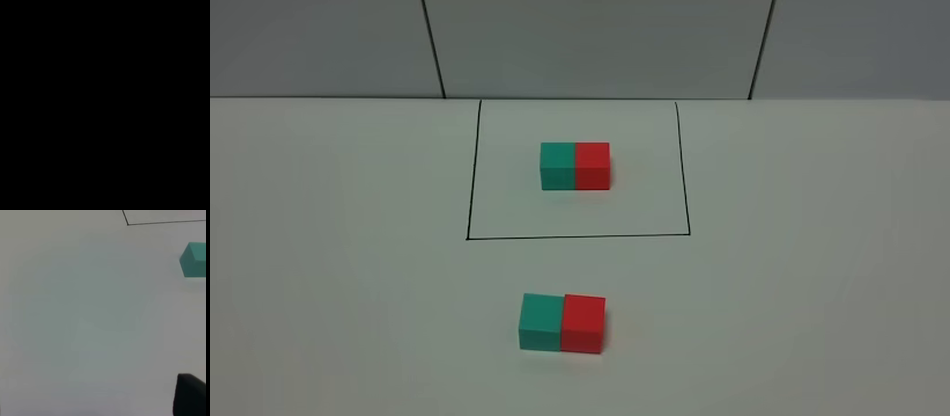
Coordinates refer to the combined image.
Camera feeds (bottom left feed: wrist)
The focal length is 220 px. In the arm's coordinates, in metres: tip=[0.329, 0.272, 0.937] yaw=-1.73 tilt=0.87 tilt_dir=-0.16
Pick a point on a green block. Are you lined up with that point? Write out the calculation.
Green block: pixel (199, 259)
Spot straight below the gripper: (79, 407)
Gap right in the image ~ 0.199 m
Gap up in the image ~ 0.226 m
Image right, in the arm's axes = (cos(yaw), sin(yaw)) = (cos(-1.73), sin(-1.73)) = (-0.159, -0.987)
Image up, in the arm's axes = (-sin(yaw), cos(yaw)) = (0.987, -0.159)
Move = gap right * image right + gap up * image up = 0.199 * (-0.159, -0.987) + 0.226 * (0.987, -0.159) = (0.191, -0.232) m
Target = tip + move = (0.329, 0.272) + (0.191, -0.232) = (0.520, 0.040) m
Length of the move = sqrt(0.191**2 + (-0.232)**2) = 0.301 m
Lined up (within 0.02 m)? 0.301 >= 0.02, so no
